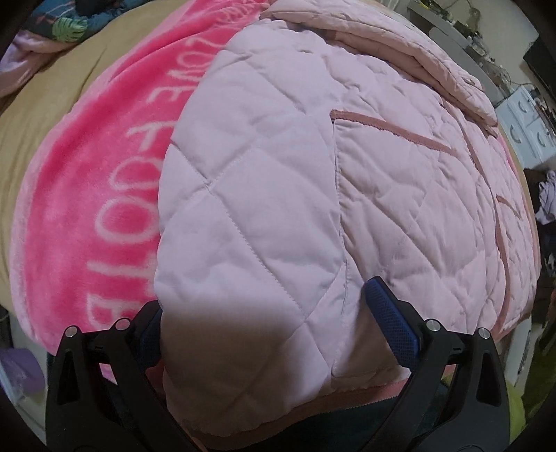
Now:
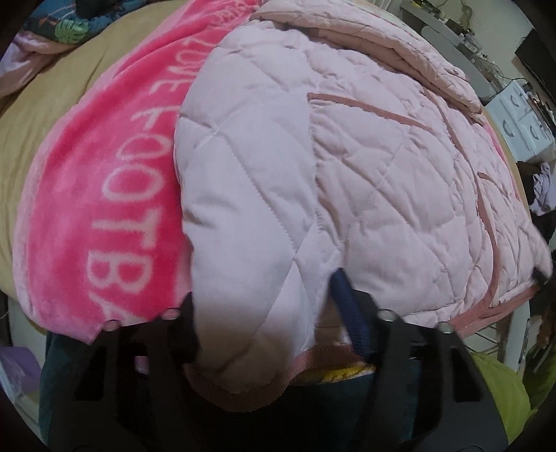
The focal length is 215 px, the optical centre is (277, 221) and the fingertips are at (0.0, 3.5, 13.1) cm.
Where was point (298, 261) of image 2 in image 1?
[310, 322]
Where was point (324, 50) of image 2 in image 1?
[343, 55]
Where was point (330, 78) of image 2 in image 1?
[352, 89]
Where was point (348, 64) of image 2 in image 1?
[368, 72]
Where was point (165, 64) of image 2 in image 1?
[165, 67]
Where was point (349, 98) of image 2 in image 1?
[377, 118]
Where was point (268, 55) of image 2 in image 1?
[281, 61]
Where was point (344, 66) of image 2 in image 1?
[365, 74]
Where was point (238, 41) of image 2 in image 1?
[247, 44]
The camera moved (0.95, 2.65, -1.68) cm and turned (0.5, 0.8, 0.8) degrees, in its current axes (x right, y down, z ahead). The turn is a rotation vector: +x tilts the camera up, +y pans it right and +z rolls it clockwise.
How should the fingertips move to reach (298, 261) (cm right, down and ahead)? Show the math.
Same point in image 1: (310, 322)
Lens distortion: too large to triangulate
Depth ≈ 9.4 cm
Right of the camera = (x - centre x) * depth / focal length = (298 - 277) * 9.4 / 215 = 0.9 cm
Down from the camera = (y - centre y) * depth / focal length = (261 - 221) * 9.4 / 215 = 1.7 cm
Offset = (right, down, depth) - fingertips = (0.9, 1.7, 9.4) - (0.0, 3.5, 13.1) = (0.9, -1.8, -3.7) cm
Is that point where the fingertips would close? no
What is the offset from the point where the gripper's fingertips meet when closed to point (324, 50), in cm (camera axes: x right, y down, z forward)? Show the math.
Same point in image 1: (343, 55)
Lens distortion: too large to triangulate
Depth ≈ 19.0 cm
Right of the camera ≈ 5.6 cm
Down from the camera ≈ -20.3 cm
Offset = (right, down, depth) - fingertips = (5.6, -20.3, 19.0) - (0.0, 3.5, 13.1) = (5.6, -23.8, 5.9) cm
Is that point where the fingertips would close? no
